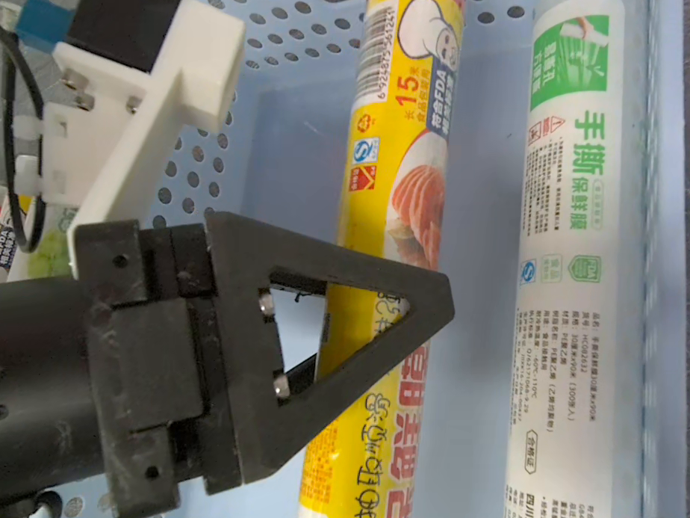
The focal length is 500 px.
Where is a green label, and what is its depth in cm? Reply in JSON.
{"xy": [572, 46], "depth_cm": 20.0}
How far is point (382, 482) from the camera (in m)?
0.16
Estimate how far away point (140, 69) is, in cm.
15.4
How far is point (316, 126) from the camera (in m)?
0.31
